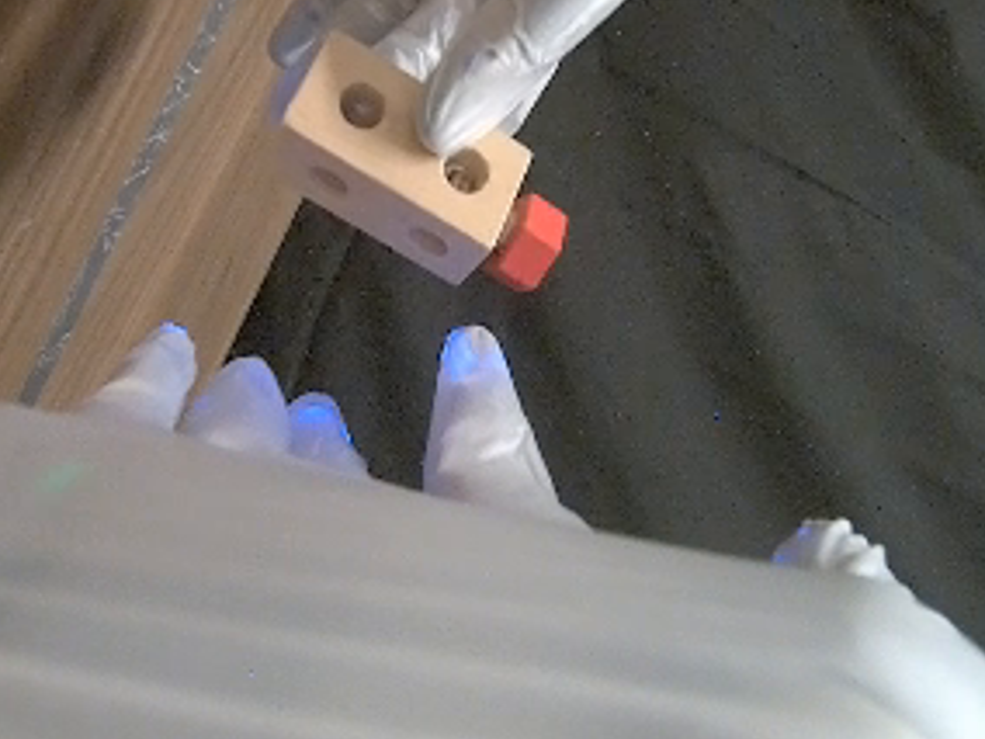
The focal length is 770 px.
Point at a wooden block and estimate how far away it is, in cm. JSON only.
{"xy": [417, 202], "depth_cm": 21.1}
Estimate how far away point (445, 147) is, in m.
0.212
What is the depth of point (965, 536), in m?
0.630
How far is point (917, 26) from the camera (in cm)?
68.1
